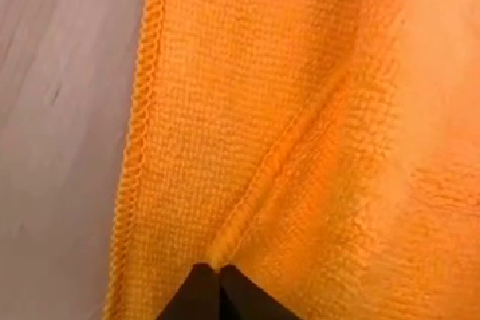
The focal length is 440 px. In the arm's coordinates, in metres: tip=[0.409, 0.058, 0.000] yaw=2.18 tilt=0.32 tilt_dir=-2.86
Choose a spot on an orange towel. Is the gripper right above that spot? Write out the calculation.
Orange towel: at (366, 160)
Going straight down, the gripper lands at: (220, 294)
Gap right in the image: about 0.033 m
Gap up in the image: about 0.033 m
Image right, in the arm's axes = (cos(yaw), sin(yaw)) = (cos(2.18), sin(2.18)) = (-0.572, 0.820)
Image up, in the arm's axes = (-sin(yaw), cos(yaw)) = (-0.820, -0.572)
Move = gap right * image right + gap up * image up = 0.033 * (-0.572, 0.820) + 0.033 * (-0.820, -0.572) = (-0.046, 0.008) m
New position = tip + move = (0.409, 0.058) + (-0.046, 0.008) = (0.363, 0.066) m
Length of the move = sqrt((-0.046)^2 + 0.008^2) = 0.047 m
Lined up (within 0.02 m)? 0.047 >= 0.02, so no
